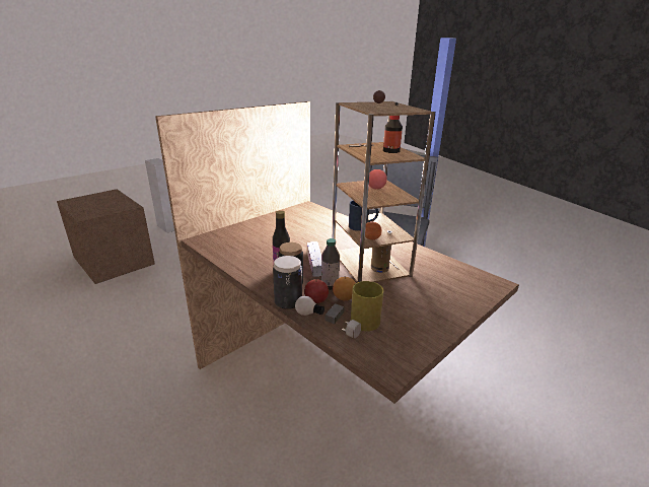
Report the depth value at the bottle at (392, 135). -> 1.22 m
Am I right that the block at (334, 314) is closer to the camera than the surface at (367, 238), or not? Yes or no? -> yes
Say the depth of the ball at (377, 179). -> 1.30 m
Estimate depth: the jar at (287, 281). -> 1.13 m
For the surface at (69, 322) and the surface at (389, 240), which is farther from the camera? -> the surface at (69, 322)
